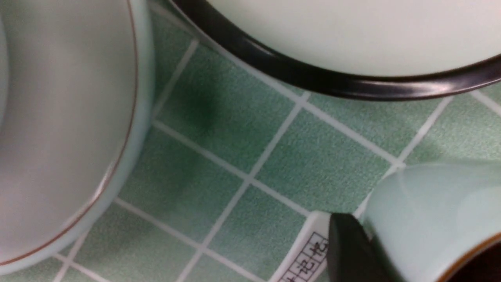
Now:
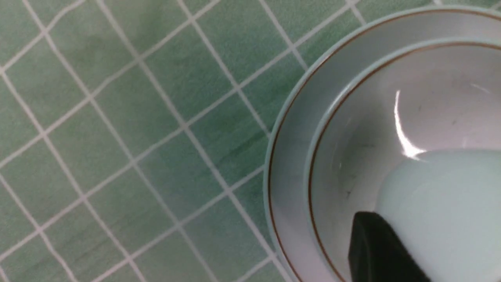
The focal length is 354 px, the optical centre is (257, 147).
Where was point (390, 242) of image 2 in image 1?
on the gripper
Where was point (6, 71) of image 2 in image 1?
out of view
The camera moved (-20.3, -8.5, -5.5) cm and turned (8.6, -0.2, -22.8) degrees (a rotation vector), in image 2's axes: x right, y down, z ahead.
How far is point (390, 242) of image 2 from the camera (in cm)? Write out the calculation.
Same point in image 1: it moves with the camera, so can't triangulate
Depth by eye ≈ 8.5 cm
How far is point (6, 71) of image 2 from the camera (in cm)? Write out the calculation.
Same point in image 1: out of view, so can't triangulate
Depth by eye ≈ 22.5 cm
